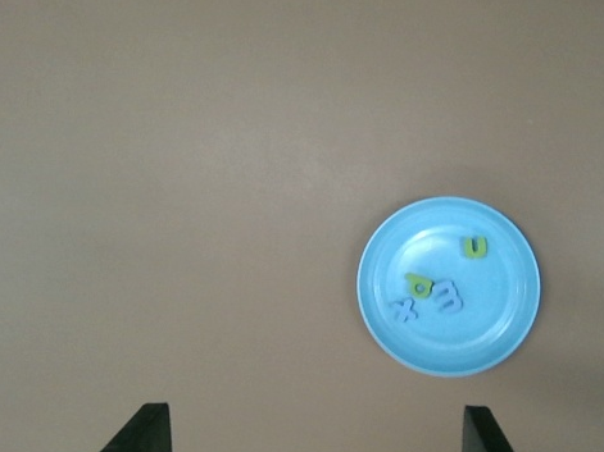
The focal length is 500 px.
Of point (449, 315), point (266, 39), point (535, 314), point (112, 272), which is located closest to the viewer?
point (535, 314)

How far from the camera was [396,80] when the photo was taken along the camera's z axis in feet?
1.887

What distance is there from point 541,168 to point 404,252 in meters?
0.178

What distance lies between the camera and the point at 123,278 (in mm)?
682

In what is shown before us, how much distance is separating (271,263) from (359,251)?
0.112 metres

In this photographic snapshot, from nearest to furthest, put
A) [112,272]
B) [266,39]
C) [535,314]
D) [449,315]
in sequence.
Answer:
[535,314] < [449,315] < [266,39] < [112,272]

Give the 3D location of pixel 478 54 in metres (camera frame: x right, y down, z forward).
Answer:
(0.199, -0.193, 0.548)

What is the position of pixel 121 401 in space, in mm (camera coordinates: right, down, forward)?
(-243, 238, 684)

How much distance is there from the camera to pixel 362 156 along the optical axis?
1.927 feet

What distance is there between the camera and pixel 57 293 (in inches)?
28.08

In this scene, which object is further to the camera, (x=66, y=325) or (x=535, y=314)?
(x=66, y=325)

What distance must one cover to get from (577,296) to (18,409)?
76.1 centimetres

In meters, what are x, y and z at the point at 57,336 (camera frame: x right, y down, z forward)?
(-0.338, 0.154, 0.714)

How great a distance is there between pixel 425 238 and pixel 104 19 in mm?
509

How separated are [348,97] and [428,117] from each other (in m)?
0.098

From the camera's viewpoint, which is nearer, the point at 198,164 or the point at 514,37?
the point at 514,37

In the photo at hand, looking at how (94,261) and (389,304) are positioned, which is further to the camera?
(94,261)

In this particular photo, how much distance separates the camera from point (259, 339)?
24.62 inches

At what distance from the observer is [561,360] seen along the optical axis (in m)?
0.521

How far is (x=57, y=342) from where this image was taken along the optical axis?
0.714 meters

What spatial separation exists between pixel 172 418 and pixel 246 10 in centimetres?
53.0

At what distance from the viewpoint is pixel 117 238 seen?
685 millimetres

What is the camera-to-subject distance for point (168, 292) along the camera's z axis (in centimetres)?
66.2
